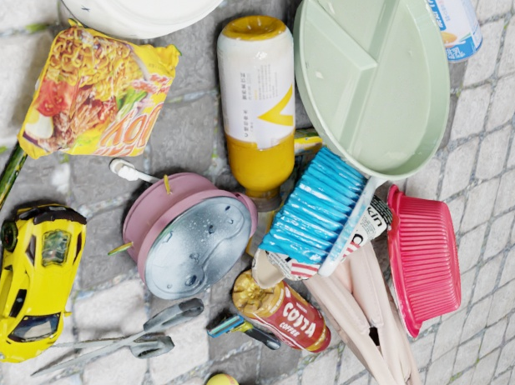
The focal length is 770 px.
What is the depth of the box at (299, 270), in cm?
81.5
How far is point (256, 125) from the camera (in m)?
0.689
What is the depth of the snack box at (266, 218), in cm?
83.1
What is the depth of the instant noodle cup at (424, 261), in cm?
94.4
